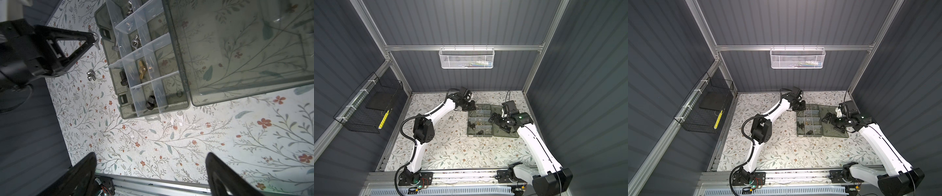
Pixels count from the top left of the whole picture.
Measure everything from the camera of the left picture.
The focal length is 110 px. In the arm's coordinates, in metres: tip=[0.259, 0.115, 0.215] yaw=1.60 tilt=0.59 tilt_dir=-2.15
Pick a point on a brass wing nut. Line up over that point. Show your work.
Brass wing nut: pixel (141, 69)
Spot straight below the gripper: (190, 106)
Offset right in the image ≈ -0.129 m
Offset up in the image ≈ 0.086 m
Image right, in the arm's axes = (cos(yaw), sin(yaw)) = (cos(1.60), sin(1.60)) = (-0.029, 1.000)
Image up, in the arm's axes = (-sin(yaw), cos(yaw)) = (-1.000, -0.029)
Move = offset right × image right + offset up × image up = -0.129 × (-0.029, 1.000) + 0.086 × (-1.000, -0.029) = (-0.082, -0.131) m
Goal = tip + move = (0.259, 0.115) + (-0.082, -0.131) = (0.177, -0.016) m
Distance to move = √((-0.082)² + (-0.131)²) = 0.155 m
Lined up before the move (within 0.02 m)? 0.155 ≥ 0.02, so no
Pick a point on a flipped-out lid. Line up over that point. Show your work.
Flipped-out lid: pixel (238, 42)
Spot straight below the gripper: (190, 106)
Offset right in the image ≈ 0.083 m
Offset up in the image ≈ 0.128 m
Image right, in the arm's axes = (cos(yaw), sin(yaw)) = (cos(1.60), sin(1.60)) = (-0.029, 1.000)
Image up, in the arm's axes = (-sin(yaw), cos(yaw)) = (-1.000, -0.029)
Move = offset right × image right + offset up × image up = 0.083 × (-0.029, 1.000) + 0.128 × (-1.000, -0.029) = (-0.130, 0.079) m
Goal = tip + move = (0.259, 0.115) + (-0.130, 0.079) = (0.129, 0.194) m
Distance to move = √((-0.130)² + 0.079²) = 0.152 m
Lined up before the move (within 0.02 m)? 0.152 ≥ 0.02, so no
